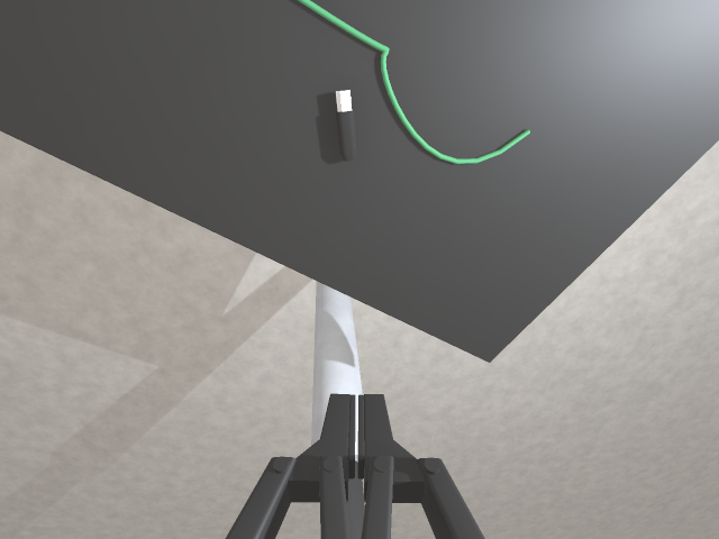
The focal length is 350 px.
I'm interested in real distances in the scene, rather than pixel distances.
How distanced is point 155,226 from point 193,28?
0.976 metres

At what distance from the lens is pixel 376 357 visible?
4.734 ft

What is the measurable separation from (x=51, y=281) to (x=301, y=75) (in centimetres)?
131.5

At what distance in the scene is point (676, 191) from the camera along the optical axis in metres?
1.189

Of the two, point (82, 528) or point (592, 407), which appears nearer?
point (592, 407)

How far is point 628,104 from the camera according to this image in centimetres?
31.0

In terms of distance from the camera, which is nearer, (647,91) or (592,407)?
(647,91)

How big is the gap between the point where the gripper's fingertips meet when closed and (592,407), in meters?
2.094

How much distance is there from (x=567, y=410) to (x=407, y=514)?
114.9cm

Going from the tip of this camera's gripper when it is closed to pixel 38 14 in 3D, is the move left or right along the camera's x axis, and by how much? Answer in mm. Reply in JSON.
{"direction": "left", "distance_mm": 224}

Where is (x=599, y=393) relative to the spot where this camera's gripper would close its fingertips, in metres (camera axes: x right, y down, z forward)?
(1.175, 0.556, 1.562)

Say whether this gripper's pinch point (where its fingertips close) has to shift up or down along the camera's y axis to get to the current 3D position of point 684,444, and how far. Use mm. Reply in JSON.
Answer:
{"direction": "down", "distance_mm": 955}

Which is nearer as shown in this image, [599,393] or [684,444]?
[599,393]

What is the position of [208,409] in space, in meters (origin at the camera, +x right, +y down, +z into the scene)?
(-0.655, 0.607, 1.502)

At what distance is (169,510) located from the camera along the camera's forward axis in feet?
6.075

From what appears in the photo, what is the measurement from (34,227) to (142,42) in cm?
114.6

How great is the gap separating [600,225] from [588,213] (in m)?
0.023

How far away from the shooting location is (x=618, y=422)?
1.832 m

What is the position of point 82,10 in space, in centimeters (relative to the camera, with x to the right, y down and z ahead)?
(-19.5, -18.2, 24.4)

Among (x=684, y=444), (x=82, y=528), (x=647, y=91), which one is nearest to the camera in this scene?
(x=647, y=91)

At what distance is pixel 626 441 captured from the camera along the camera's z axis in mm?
1929

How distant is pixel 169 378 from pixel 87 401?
1.181 feet

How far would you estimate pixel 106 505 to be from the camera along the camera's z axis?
1780 mm

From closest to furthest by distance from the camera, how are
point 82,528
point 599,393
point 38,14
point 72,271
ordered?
1. point 38,14
2. point 72,271
3. point 599,393
4. point 82,528

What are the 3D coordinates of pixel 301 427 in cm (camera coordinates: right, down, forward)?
(-27.0, 73.7, 161.7)

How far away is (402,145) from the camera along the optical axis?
1.014ft

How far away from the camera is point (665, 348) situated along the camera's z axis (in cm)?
157.9
